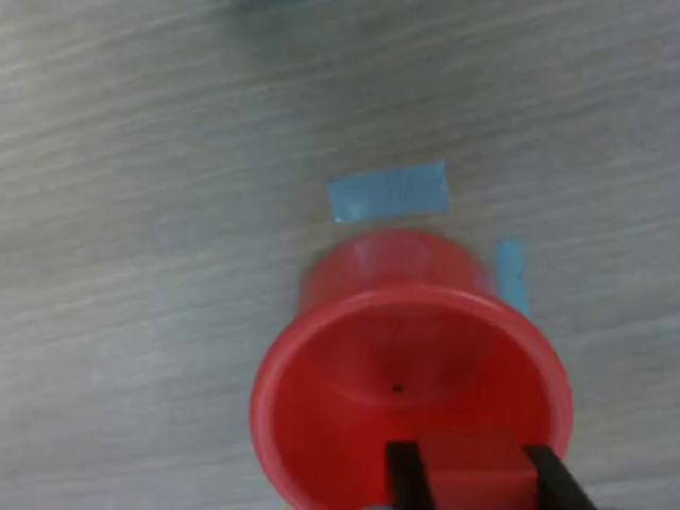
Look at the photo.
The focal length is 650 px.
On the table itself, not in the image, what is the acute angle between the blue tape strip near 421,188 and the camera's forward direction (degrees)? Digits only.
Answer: 78
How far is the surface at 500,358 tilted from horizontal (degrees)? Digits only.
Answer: 89
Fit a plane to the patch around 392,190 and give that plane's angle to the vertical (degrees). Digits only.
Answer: 90
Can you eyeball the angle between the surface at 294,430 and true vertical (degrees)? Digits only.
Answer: 2
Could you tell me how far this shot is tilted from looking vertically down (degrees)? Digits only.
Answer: 22
